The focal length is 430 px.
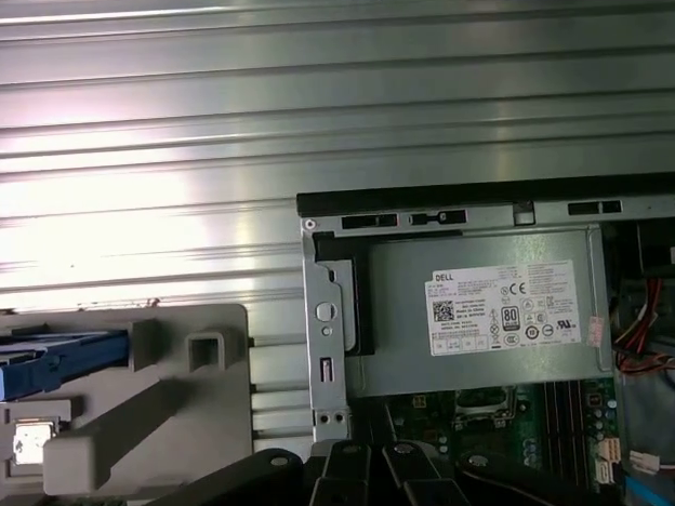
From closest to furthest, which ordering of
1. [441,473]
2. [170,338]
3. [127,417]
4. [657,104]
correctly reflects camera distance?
[441,473], [127,417], [170,338], [657,104]

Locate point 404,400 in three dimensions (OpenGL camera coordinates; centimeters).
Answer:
(5.5, -12.1, -34.8)

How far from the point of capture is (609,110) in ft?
1.271

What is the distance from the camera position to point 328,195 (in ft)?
0.675

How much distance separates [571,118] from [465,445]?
305mm

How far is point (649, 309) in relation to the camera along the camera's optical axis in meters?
0.316

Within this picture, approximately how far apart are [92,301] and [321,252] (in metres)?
0.269

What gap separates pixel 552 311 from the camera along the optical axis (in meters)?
0.216

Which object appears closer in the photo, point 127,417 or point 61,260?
point 127,417

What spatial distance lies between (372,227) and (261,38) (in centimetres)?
26.9

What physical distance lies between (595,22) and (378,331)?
1.241ft

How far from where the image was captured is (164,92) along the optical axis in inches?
15.06

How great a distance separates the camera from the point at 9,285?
0.371m

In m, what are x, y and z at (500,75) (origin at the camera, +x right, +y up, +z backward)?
(0.148, 0.162, -0.388)

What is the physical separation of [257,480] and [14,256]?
0.387 m

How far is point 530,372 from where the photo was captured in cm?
21.4

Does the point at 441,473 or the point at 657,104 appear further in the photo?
the point at 657,104

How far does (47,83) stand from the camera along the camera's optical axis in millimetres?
382

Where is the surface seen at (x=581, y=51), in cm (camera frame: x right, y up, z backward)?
(22.5, 18.6, -39.0)

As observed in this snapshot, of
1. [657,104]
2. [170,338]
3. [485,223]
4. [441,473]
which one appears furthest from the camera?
[657,104]

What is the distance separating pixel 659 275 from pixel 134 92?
416mm

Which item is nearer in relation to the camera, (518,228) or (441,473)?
(441,473)

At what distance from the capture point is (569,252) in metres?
0.217
